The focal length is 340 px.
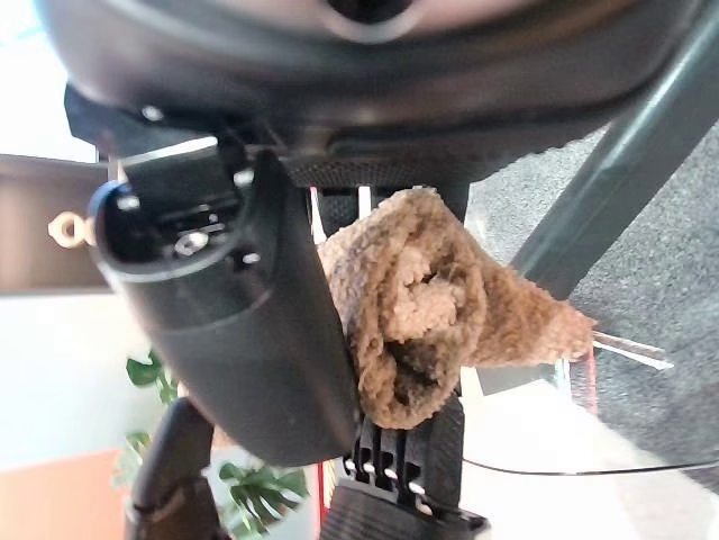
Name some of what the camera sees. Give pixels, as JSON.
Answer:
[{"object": "cloth", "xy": [426, 305]}]

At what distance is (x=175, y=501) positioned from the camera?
162 mm

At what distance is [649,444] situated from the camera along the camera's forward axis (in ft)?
1.895

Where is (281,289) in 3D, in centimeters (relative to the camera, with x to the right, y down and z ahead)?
(-1.5, 0.2, 6.5)

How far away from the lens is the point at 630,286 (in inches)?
23.16

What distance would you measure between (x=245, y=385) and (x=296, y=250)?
33 millimetres

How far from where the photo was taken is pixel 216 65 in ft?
0.154

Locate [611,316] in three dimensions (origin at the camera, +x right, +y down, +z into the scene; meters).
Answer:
(0.456, 0.068, 0.618)

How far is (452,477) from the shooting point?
0.485 ft

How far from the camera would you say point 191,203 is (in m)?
0.061

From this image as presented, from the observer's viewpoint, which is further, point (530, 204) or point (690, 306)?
point (530, 204)

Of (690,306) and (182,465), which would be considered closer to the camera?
(182,465)

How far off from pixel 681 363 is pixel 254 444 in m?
0.705

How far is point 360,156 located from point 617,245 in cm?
70.2

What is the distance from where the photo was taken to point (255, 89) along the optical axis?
0.050m

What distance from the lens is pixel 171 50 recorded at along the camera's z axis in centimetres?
4.5

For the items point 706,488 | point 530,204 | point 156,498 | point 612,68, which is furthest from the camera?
point 530,204

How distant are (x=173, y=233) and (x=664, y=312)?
0.721 metres
